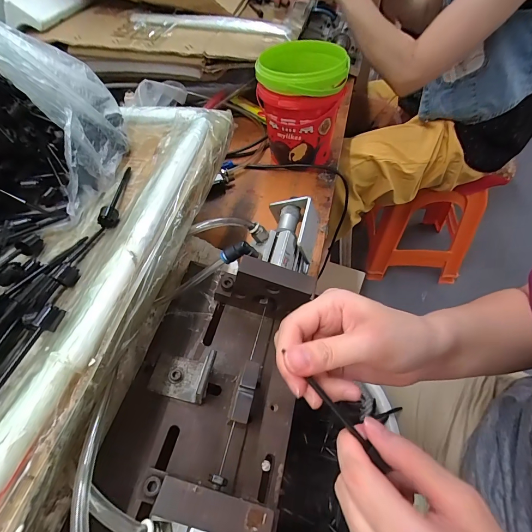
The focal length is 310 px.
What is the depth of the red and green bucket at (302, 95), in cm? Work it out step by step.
Endpoints: (304, 39), (304, 164)
Actual span: about 20.7 cm
Span in the image = 164 - 39 = 125 px
Distance = focal length * actual span / span in the image = 310 * 20.7 / 125 = 51.3 cm
